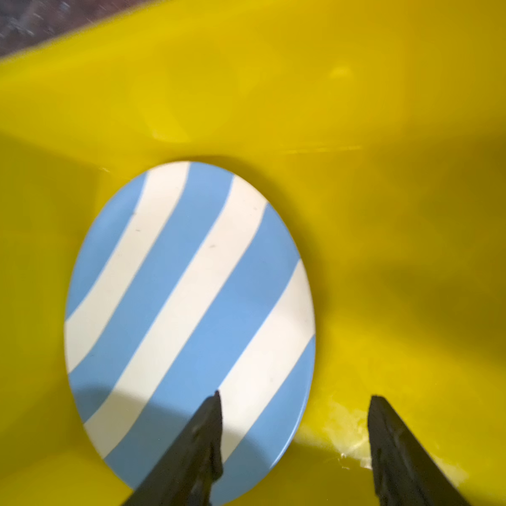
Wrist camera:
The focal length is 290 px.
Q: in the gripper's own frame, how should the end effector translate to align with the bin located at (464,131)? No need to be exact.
Right: 0.08 m; up: 0.07 m
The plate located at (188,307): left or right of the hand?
Left
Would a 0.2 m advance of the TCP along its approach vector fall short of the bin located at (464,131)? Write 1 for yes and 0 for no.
0
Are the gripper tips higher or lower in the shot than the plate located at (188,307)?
Lower
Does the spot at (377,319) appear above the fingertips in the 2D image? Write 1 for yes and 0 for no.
1
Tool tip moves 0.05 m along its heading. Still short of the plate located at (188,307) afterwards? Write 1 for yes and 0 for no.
1
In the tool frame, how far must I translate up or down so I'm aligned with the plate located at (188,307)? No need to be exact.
Down: 0.03 m
